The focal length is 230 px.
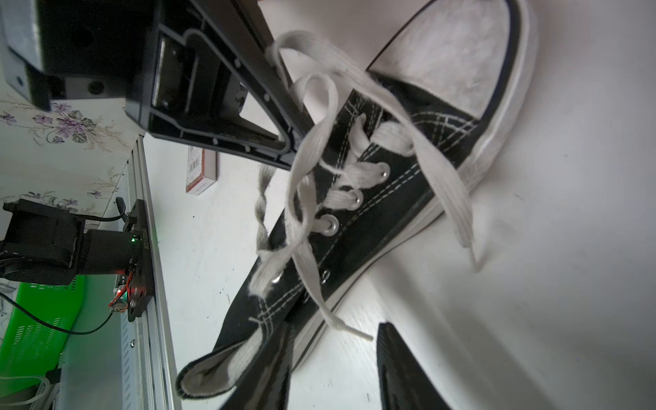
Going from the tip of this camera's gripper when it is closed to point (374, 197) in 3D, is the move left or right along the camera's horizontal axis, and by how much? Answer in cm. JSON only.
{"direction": "right", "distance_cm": 2.0}

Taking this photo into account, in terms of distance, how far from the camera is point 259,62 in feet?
0.302

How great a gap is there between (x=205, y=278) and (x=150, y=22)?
0.222 m

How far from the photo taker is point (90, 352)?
17.74 inches

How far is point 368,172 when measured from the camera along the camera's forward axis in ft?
0.333

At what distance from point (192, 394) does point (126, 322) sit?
0.357 m

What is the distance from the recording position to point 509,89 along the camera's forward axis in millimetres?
87

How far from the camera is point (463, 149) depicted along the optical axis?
9.4 cm

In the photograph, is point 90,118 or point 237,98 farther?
point 90,118

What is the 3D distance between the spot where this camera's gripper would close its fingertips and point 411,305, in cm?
5.2

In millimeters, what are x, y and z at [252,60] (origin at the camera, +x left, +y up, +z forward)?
(30, 52, 90)

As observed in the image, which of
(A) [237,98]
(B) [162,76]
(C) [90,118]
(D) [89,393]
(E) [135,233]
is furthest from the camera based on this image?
(C) [90,118]

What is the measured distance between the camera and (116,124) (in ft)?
1.703

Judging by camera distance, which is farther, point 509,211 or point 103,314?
point 103,314

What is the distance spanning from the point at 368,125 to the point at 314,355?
141 millimetres

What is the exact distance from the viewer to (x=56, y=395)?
0.545 meters

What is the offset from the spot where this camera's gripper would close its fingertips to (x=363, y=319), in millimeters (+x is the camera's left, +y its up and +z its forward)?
(-20, -14, 43)

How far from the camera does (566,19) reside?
0.340 ft

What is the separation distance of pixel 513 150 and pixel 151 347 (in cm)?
42.2

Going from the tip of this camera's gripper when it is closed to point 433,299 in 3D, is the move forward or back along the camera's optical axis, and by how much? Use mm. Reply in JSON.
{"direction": "forward", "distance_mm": 23}

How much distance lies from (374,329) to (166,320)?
289mm

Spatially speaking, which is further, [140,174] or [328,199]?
[140,174]

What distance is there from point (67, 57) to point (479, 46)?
15.1cm

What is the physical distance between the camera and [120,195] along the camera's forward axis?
55.0cm

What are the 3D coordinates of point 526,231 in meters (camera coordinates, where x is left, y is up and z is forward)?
(-0.086, -0.011, 0.100)

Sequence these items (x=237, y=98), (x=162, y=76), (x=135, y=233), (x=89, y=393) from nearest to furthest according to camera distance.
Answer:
1. (x=162, y=76)
2. (x=237, y=98)
3. (x=135, y=233)
4. (x=89, y=393)

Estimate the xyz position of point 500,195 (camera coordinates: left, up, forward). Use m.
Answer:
(-0.080, 0.004, 0.108)
